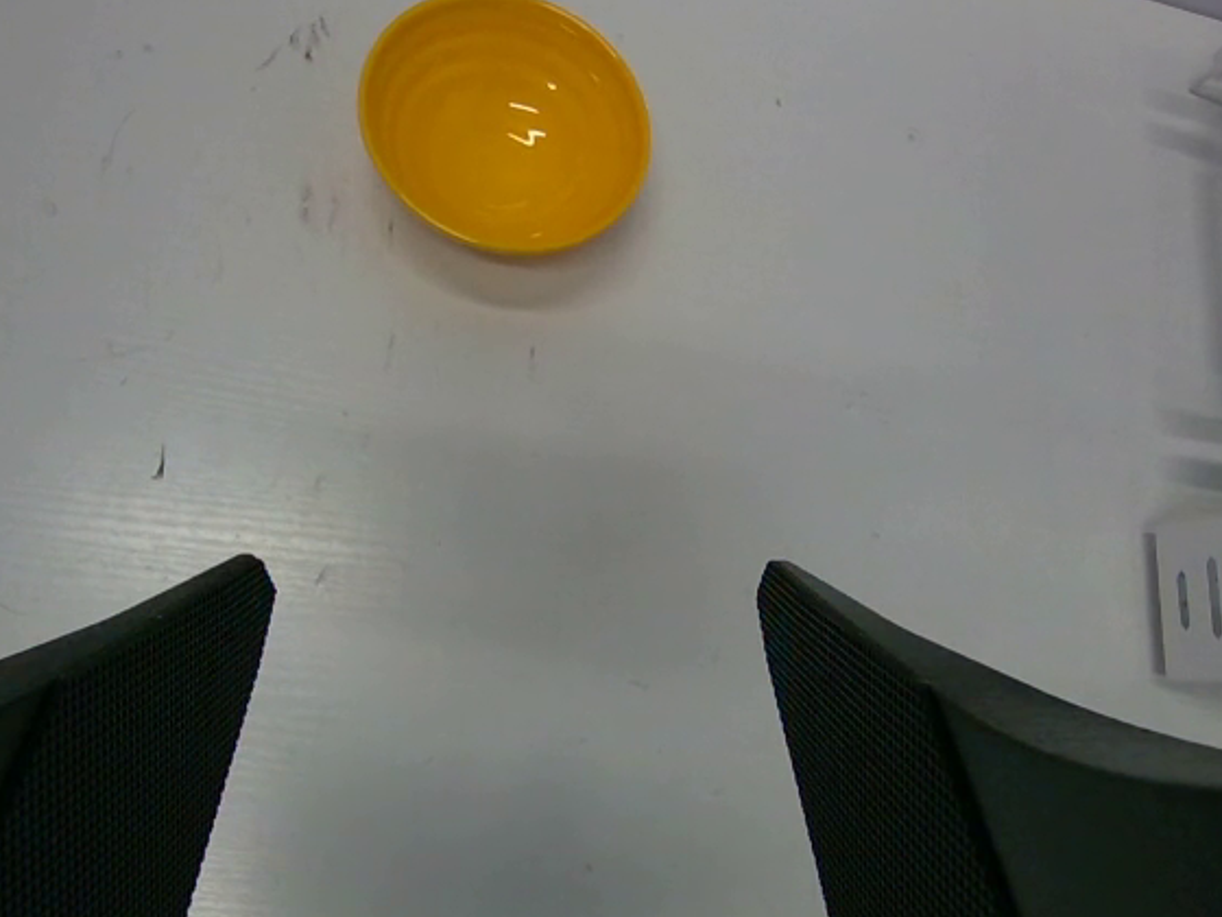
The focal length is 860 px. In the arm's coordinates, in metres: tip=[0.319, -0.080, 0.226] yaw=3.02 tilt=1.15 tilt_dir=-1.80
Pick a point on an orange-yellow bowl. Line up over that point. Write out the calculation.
Orange-yellow bowl: at (500, 110)
Going straight down, the gripper lands at: (406, 642)
Error right in the picture ≈ 0.027 m
Error up in the picture ≈ 0.241 m
Picture right, in the arm's axes = (cos(yaw), sin(yaw)) = (cos(3.02), sin(3.02)) = (-0.993, 0.121)
Picture up, in the arm's axes = (-sin(yaw), cos(yaw)) = (-0.121, -0.993)
Move = error right * picture right + error up * picture up = 0.027 * (-0.993, 0.121) + 0.241 * (-0.121, -0.993) = (-0.056, -0.236) m
New position = tip + move = (0.319, -0.080) + (-0.056, -0.236) = (0.263, -0.316) m
Distance to move = sqrt((-0.056)^2 + (-0.236)^2) = 0.243 m
Already lined up (within 0.02 m)? 0.243 >= 0.02, so no
